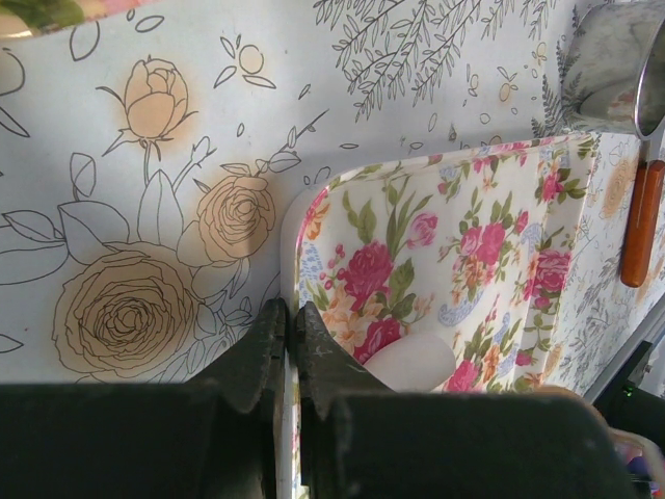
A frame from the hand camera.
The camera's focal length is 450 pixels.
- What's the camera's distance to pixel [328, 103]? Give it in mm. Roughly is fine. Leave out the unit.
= 142
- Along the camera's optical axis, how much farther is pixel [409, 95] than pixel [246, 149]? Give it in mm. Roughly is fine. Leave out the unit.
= 41
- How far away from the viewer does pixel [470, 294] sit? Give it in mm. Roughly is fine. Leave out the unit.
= 237
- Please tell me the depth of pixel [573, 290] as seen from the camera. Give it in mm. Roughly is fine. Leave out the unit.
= 355
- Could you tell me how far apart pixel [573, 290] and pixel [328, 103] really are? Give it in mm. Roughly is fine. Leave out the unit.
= 292
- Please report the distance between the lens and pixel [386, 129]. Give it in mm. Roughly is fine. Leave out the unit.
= 163
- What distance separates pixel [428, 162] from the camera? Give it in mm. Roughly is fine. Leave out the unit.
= 169
